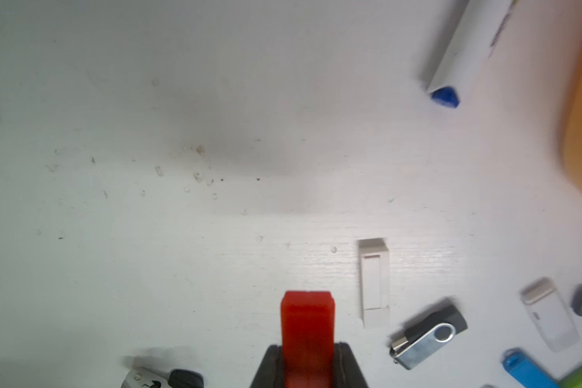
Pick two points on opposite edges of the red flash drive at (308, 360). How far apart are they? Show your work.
Actual span ~ 1.5 cm
Edges: (284, 360), (332, 361)
Apparent span = sqrt((332 - 284)**2 + (361 - 360)**2) = 48 px
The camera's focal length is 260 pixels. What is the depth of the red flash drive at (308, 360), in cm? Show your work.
Distance from the camera = focal length * actual span / apparent span = 260 * 1.5 / 48 = 8.1 cm
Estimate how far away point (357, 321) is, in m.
0.19
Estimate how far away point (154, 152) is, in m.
0.15
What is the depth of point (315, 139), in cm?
14.6
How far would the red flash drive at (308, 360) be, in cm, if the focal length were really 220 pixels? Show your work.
Distance from the camera = focal length * actual span / apparent span = 220 * 1.5 / 48 = 6.9 cm
